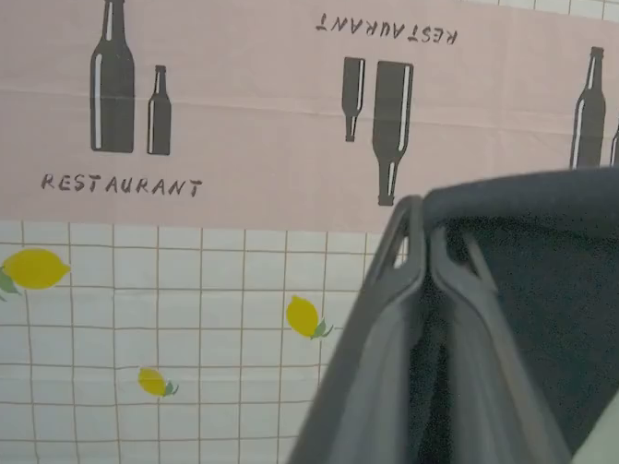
Can you tell if the patterned cloth located at (233, 111) is more than 10in away from the camera? (Y/N)
Y
Tell me how far into the scene the point at (85, 53) sits, measured from the camera.
roughly 21.8in
Estimate how far from the lens the point at (220, 223) is.
roughly 23.0in
